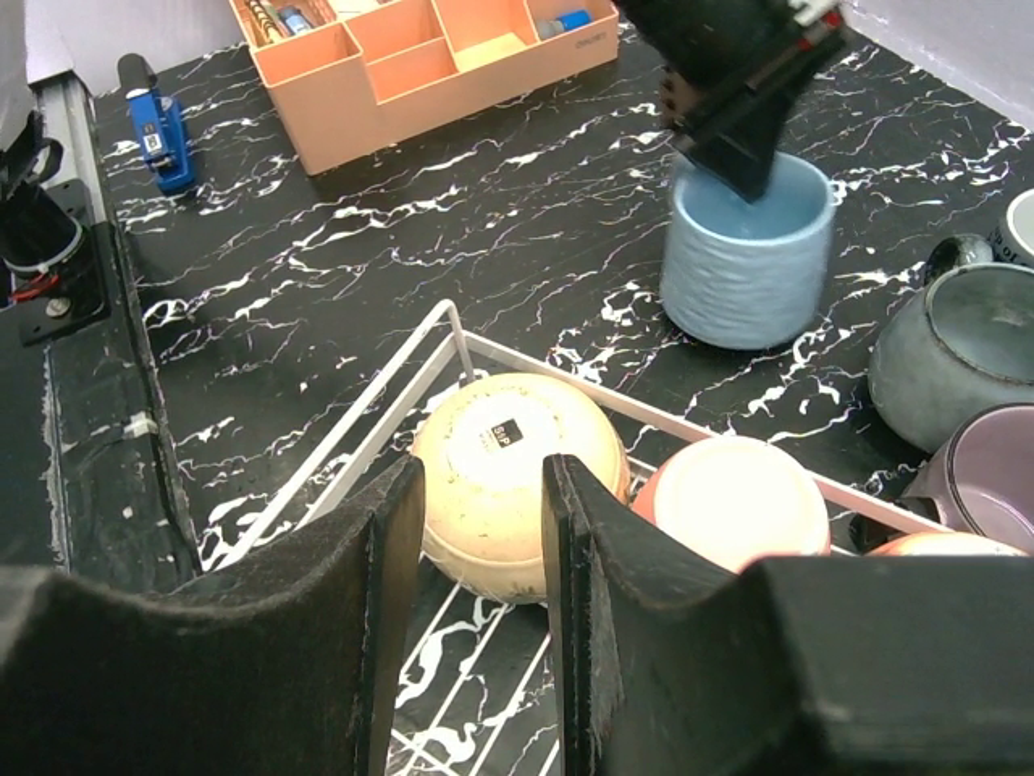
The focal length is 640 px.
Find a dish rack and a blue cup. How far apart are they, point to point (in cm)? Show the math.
Dish rack: at (461, 343), depth ≈ 32.5 cm
Blue cup: at (745, 265), depth ≈ 36.5 cm
Offset in the image plane ≈ 16.7 cm
Depth offset = 36.5 − 32.5 = 4.0 cm
Total distance = √(offset in the image plane² + depth offset²) = √(16.7² + 4.0²) = 17.2 cm
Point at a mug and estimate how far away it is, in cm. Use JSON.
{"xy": [1010, 241], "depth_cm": 34.5}
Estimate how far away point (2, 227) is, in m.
0.496
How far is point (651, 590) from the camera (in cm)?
7.0
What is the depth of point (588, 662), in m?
0.093
